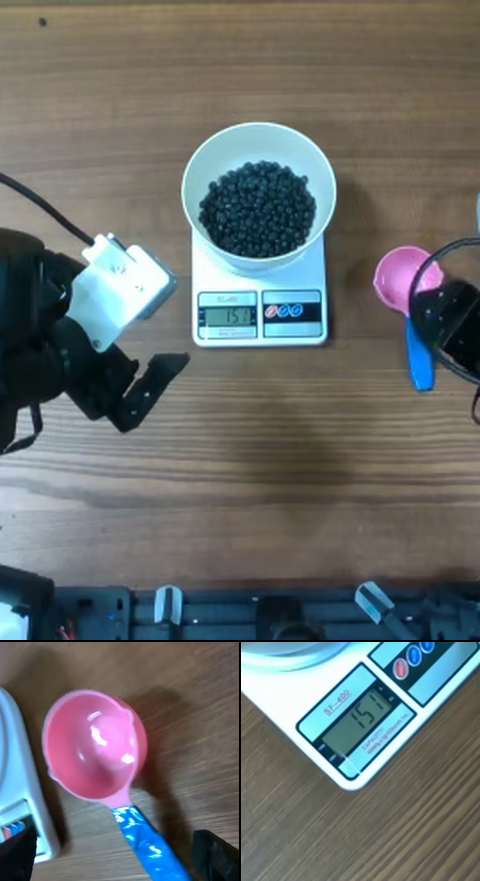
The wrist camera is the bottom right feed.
<question>Report the depth value at the point at column 470, row 668.
(A) 19.9 centimeters
(B) 33.1 centimeters
(C) 55.0 centimeters</question>
<answer>(B)</answer>
<question>How far away from the viewer does the scale at column 381, row 698 sit?
(A) 15.7 centimeters
(B) 32.4 centimeters
(C) 22.6 centimeters
(D) 46.6 centimeters</question>
<answer>(B)</answer>
<question>Say the depth of the point at column 349, row 716.
(A) 128.3 centimeters
(B) 32.1 centimeters
(C) 16.0 centimeters
(D) 64.2 centimeters</question>
<answer>(B)</answer>
<question>Depth estimate for the point at column 321, row 729, please.
(A) 31.9 centimeters
(B) 18.2 centimeters
(C) 10.4 centimeters</question>
<answer>(A)</answer>
